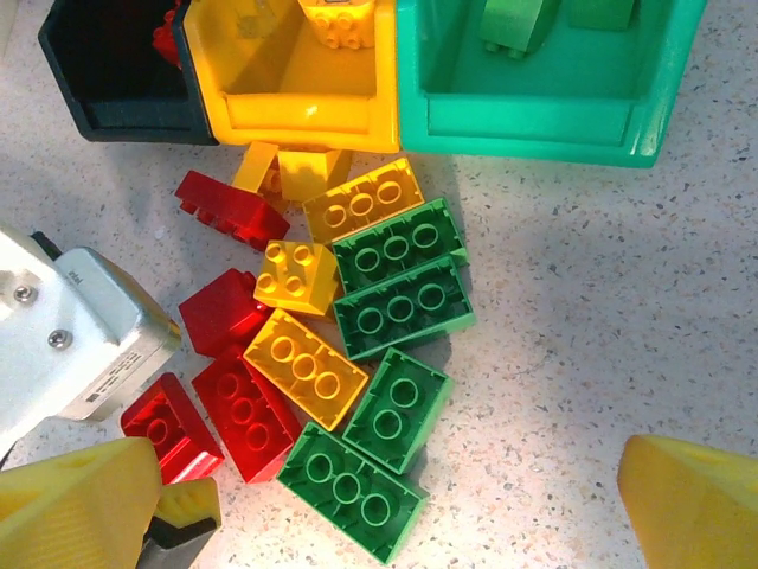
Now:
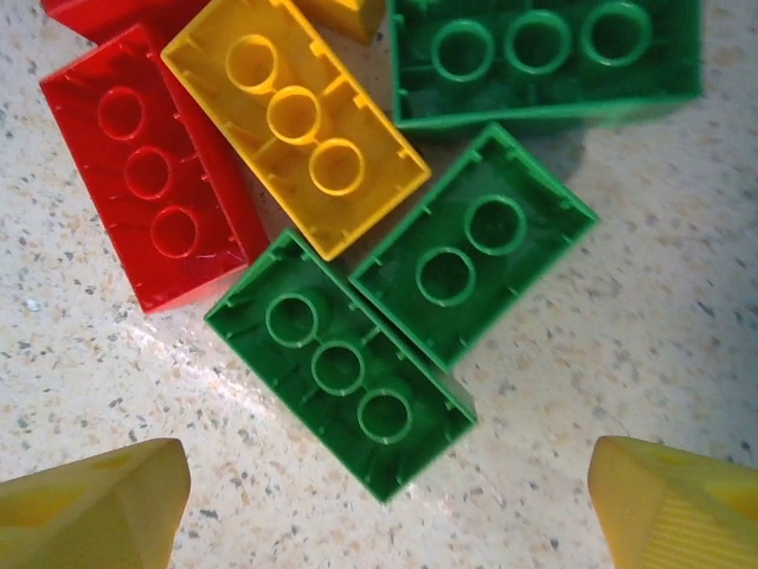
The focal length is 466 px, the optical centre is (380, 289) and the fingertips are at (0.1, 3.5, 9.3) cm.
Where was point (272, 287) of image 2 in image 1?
[308, 453]
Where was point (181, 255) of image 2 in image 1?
[261, 448]
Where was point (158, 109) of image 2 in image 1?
[243, 380]
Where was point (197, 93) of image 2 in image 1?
[260, 368]
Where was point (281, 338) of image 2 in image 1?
[315, 479]
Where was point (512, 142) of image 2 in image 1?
[400, 353]
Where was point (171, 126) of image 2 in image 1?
[250, 386]
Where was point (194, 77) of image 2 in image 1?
[259, 361]
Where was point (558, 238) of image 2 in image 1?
[435, 391]
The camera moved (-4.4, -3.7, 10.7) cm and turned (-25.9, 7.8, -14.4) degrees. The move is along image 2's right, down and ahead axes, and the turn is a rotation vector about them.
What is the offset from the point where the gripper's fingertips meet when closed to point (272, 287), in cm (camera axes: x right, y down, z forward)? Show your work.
Same point in image 1: (308, 453)
Lens distortion: small
With the camera's turn undone = (308, 453) rotated by (25.9, -7.8, 14.4) degrees = (233, 209)
Parallax in y = 209 − 287 = -78 px
Pixels from centre = 209 − 289 = -80 px
Depth = (focal length × move down − pixels from centre × move ahead) ÷ parallax = (466 × (-3.7) − (-80) × 10.7) ÷ (-78) = (-1724.2 − (-856)) ÷ (-78) = -868.2 ÷ (-78) = 11.1 cm
Right of the camera = (x − centre x) × depth ÷ focal length = (272 − 380) × 11.1 ÷ 466 = -2.6 cm
Down from the camera = (y − centre y) × depth ÷ focal length = (287 − 289) × 11.1 ÷ 466 = 0.0 cm
From the fingertips = (right, down, depth) − fingertips = (-2.6, 0.0, 11.1) − (0.1, 3.5, 9.3) = (-2.7, -3.5, 1.8) cm
Between the fingers? no
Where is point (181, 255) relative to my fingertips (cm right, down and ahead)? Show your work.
Same point in image 1: (261, 448)
Lens distortion: small
With the camera's turn undone = (261, 448) rotated by (25.9, -7.8, 14.4) degrees = (185, 192)
Parallax in y = 192 − 255 = -63 px
Pixels from centre = 192 − 289 = -97 px
Depth = (focal length × move down − pixels from centre × move ahead) ÷ parallax = (466 × (-3.7) − (-97) × 10.7) ÷ (-63) = (-1724.2 − (-1037.9)) ÷ (-63) = -686.3 ÷ (-63) = 10.9 cm
Right of the camera = (x − centre x) × depth ÷ focal length = (181 − 380) × 10.9 ÷ 466 = -4.7 cm
Down from the camera = (y − centre y) × depth ÷ focal length = (255 − 289) × 10.9 ÷ 466 = -0.8 cm
From the fingertips = (right, down, depth) − fingertips = (-4.7, -0.8, 10.9) − (0.1, 3.5, 9.3) = (-4.8, -4.3, 1.6) cm
Between the fingers? no
